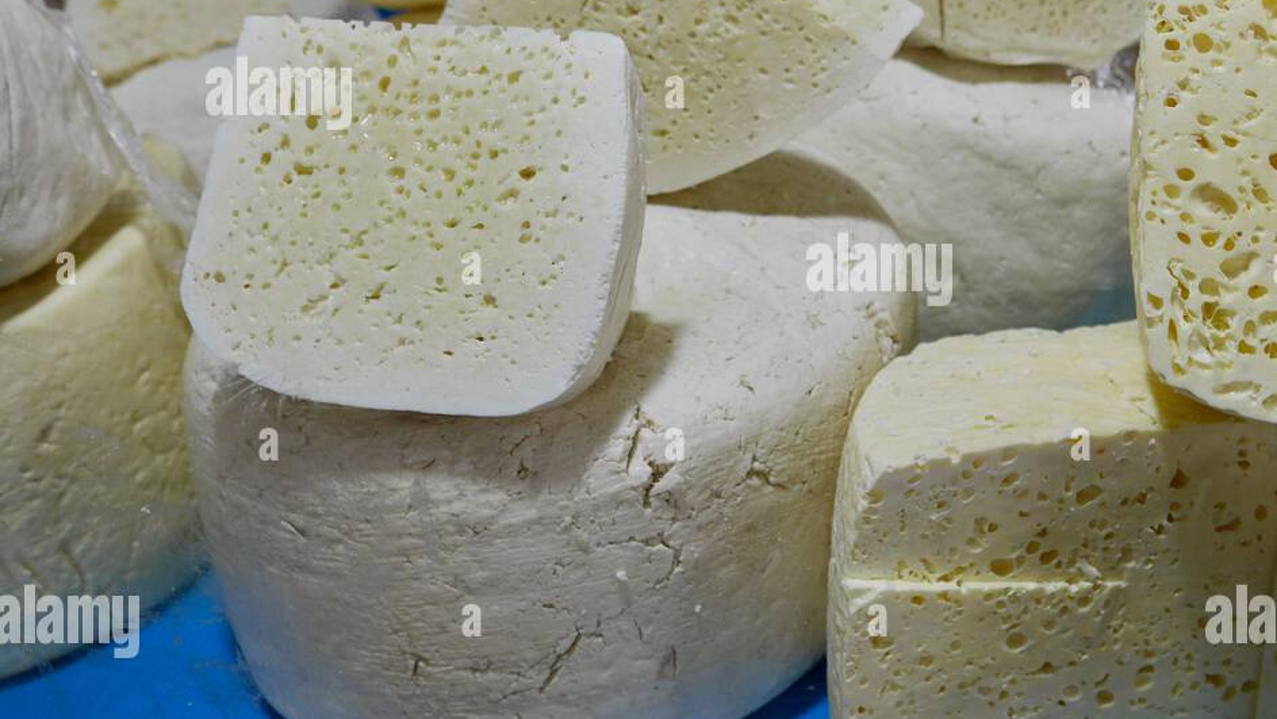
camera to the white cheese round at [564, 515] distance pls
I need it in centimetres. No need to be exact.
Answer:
71 cm.
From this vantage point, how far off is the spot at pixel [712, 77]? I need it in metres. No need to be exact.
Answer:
0.83 m.
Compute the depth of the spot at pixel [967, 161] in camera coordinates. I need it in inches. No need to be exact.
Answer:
36 in.
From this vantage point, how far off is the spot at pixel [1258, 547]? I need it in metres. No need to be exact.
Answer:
0.76 m.
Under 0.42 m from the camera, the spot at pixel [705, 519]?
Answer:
No.
